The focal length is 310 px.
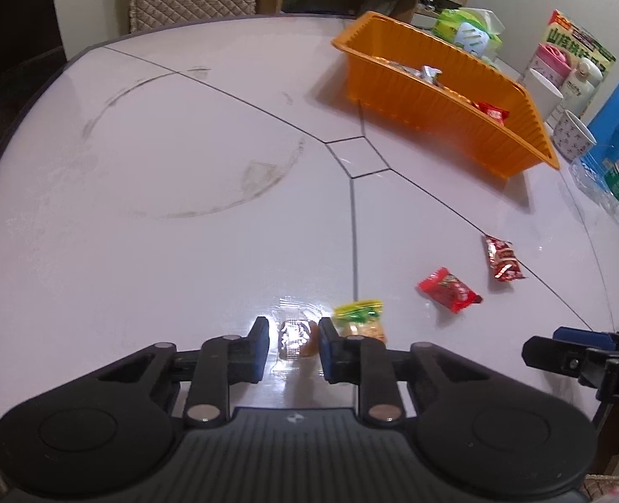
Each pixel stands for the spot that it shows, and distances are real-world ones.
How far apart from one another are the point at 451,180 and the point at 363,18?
0.820 ft

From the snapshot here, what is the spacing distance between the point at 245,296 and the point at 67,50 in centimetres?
137.9

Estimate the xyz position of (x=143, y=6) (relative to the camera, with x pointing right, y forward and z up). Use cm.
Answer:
(-51.7, 64.1, 78.2)

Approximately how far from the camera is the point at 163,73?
0.960ft

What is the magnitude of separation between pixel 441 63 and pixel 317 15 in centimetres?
26.6

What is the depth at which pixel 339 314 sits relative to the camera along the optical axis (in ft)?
0.605

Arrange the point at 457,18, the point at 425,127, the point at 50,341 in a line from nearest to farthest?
the point at 50,341 → the point at 425,127 → the point at 457,18

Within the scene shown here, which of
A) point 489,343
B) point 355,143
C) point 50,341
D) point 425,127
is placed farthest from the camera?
point 425,127

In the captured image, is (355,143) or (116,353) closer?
(116,353)

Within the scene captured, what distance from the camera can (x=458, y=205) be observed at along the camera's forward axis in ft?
0.893

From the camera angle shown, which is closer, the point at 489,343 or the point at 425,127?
the point at 489,343

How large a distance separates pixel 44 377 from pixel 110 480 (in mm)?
174

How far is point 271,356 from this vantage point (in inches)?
6.95

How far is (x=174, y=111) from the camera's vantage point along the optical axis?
0.859ft

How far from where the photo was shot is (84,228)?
0.615ft

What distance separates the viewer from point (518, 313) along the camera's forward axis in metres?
0.228

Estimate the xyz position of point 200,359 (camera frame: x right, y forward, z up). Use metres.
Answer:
(-0.032, 0.084, -0.032)

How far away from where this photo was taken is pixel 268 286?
0.198 meters

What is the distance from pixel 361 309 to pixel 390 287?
38mm

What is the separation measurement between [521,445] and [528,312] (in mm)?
248

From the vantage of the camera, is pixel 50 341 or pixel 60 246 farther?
pixel 60 246

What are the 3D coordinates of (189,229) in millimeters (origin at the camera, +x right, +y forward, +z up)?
(-84, 206, 15)

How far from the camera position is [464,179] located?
29.4 cm
